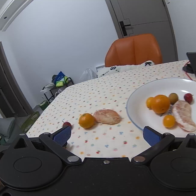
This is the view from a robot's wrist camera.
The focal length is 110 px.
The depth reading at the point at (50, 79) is 7.0 feet.
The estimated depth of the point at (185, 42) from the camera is 3.2 feet.
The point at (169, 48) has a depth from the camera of 4.5 feet.
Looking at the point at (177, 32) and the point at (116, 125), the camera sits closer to the point at (116, 125).
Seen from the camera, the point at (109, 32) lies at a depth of 4.9 feet.
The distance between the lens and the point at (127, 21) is 4.4 feet.
